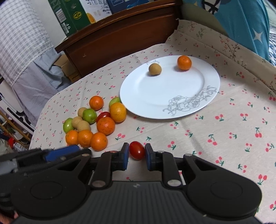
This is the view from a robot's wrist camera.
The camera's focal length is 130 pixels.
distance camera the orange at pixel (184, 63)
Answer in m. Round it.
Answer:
about 0.24 m
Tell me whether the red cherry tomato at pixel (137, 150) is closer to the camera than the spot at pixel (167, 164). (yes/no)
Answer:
no
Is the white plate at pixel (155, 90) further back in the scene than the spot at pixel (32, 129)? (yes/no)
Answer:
no
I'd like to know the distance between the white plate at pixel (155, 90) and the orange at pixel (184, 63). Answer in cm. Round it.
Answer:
about 9 cm
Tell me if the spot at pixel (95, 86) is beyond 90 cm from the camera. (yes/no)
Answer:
no
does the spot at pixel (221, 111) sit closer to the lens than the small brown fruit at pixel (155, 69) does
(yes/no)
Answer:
yes
